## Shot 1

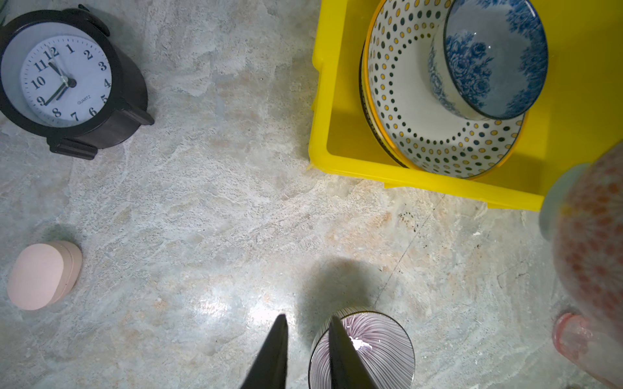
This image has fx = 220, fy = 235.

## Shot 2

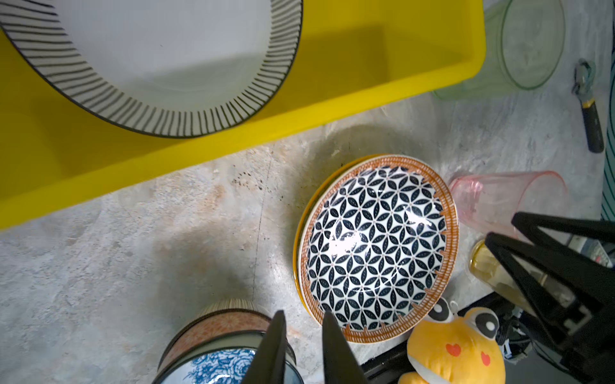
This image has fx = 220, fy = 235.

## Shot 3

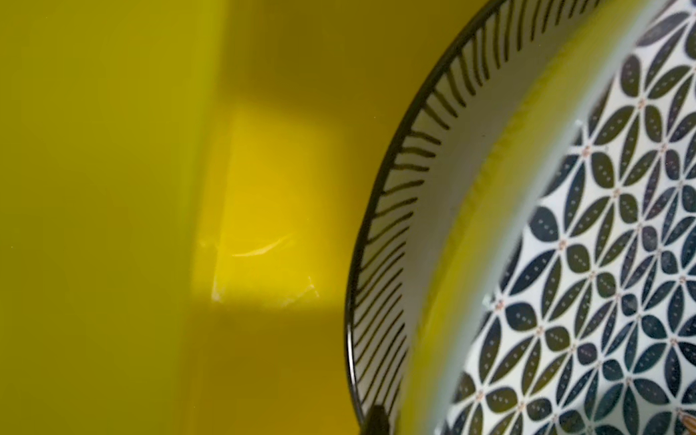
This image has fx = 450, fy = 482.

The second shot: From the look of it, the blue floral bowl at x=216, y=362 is 15 centimetres from the camera.
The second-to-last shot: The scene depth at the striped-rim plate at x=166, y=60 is 18 centimetres.
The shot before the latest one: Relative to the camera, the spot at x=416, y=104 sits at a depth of 27 centimetres.
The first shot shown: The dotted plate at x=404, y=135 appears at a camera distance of 24 centimetres.
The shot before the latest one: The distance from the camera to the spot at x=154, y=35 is 17 centimetres.
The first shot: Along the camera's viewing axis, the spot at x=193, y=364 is 25 centimetres out.
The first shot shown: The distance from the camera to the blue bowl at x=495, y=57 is 24 centimetres.
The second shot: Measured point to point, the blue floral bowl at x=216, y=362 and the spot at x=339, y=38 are 30 centimetres apart.
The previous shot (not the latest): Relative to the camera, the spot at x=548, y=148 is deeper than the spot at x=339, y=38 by 12 centimetres.
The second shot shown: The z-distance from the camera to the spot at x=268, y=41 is 19 centimetres.
